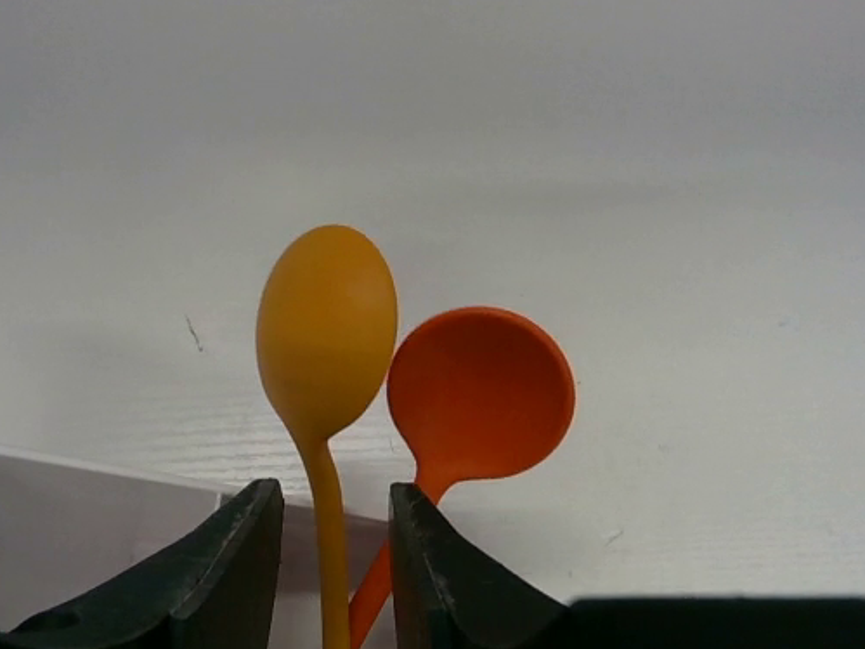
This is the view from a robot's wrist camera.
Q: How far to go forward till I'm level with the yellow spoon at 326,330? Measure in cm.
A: 1.2 centimetres
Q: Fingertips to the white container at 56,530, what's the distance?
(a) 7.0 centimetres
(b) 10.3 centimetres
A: a
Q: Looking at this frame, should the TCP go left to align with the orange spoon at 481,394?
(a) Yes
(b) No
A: b
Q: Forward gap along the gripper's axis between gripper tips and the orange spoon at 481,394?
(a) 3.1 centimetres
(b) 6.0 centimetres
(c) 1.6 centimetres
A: c
